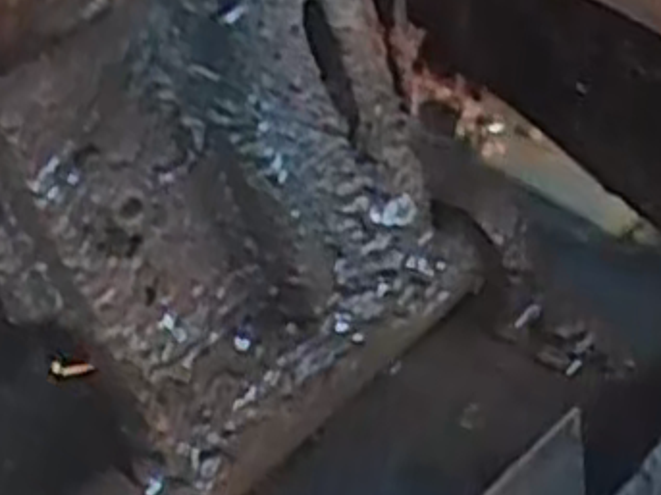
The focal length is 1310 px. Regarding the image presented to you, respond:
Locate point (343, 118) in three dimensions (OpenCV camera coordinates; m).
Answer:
(0.005, -0.051, 0.514)

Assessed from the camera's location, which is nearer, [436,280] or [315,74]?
[315,74]

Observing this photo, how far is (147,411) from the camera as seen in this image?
1.575 ft

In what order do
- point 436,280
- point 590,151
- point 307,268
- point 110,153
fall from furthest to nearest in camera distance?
point 590,151, point 436,280, point 307,268, point 110,153

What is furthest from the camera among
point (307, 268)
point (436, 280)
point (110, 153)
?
point (436, 280)

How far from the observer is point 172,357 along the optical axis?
478 millimetres

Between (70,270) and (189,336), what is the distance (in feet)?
0.18

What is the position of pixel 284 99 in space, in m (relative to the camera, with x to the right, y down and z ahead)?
(-0.017, -0.055, 0.487)

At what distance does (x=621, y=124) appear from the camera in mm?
609

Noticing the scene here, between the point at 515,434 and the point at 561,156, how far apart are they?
0.522 ft

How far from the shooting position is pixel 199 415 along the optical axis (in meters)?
0.49

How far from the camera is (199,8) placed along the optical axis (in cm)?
41.9

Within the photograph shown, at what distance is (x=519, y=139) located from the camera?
681 millimetres

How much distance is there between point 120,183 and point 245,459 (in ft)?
0.41

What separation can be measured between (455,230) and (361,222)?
6.6 centimetres

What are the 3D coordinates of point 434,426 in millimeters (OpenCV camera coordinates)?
(45, 77, 570)

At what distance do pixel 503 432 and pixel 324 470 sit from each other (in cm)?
8.0

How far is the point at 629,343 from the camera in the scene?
0.56 metres

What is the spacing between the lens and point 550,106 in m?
0.64

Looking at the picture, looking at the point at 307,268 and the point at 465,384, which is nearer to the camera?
the point at 307,268

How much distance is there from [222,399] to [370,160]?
0.361ft

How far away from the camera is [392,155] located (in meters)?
0.53

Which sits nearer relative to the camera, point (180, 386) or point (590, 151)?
point (180, 386)
